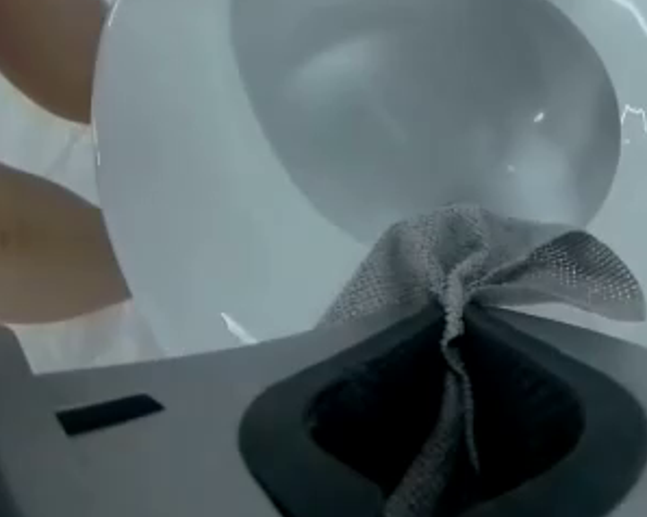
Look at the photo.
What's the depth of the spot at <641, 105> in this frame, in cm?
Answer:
About 11.9 cm.
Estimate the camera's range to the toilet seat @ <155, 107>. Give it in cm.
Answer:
About 17.7 cm.
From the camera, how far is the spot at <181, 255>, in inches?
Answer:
About 6.9 in.
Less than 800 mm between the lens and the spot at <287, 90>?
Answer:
Yes.
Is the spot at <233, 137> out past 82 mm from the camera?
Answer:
Yes.
